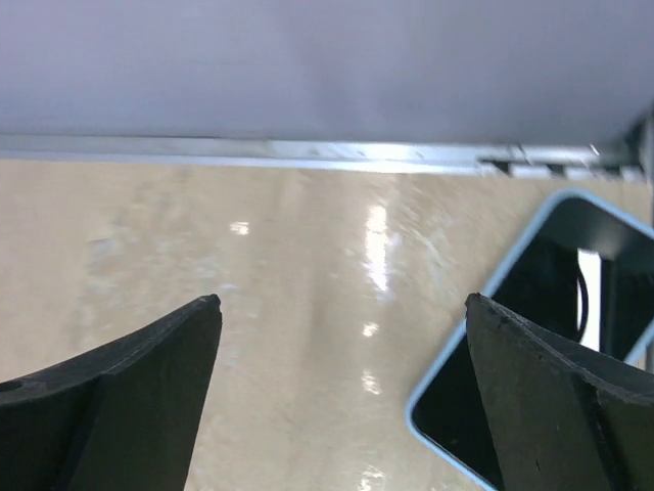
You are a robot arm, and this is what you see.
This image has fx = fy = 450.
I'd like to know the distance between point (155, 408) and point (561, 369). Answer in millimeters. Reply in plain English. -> Taking depth into account, point (155, 408) and point (561, 369) are 86 millimeters apart.
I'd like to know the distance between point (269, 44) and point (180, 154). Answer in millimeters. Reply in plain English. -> Taking depth into account, point (269, 44) and point (180, 154) are 112 millimeters apart.
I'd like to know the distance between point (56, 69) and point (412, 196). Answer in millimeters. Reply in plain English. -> Taking depth into account, point (56, 69) and point (412, 196) are 198 millimeters apart.
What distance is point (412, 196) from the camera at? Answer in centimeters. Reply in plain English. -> The camera is separated from point (412, 196) by 24.6 centimeters.
